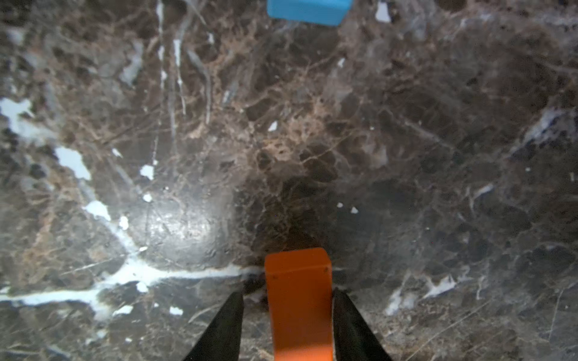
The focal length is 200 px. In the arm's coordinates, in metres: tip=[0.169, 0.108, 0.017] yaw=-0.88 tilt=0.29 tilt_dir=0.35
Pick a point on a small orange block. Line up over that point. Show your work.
Small orange block: at (299, 281)
Going straight down, the gripper lands at: (287, 301)
Offset right in the picture ≈ 0.004 m
Offset up in the picture ≈ 0.013 m
Picture right, in the arm's axes = (cos(yaw), sin(yaw)) = (cos(-0.88), sin(-0.88)) = (0.637, -0.771)
Picture up, in the arm's axes = (-sin(yaw), cos(yaw)) = (0.771, 0.637)
Move = offset right × picture right + offset up × picture up = 0.004 × (0.637, -0.771) + 0.013 × (0.771, 0.637) = (0.013, 0.005) m
Target = tip + move = (0.169, 0.108) + (0.013, 0.005) = (0.182, 0.113) m
Length of the move = √(0.013² + 0.005²) = 0.014 m
Lined up to begin with (within 0.02 m)? 0.014 < 0.02, so yes
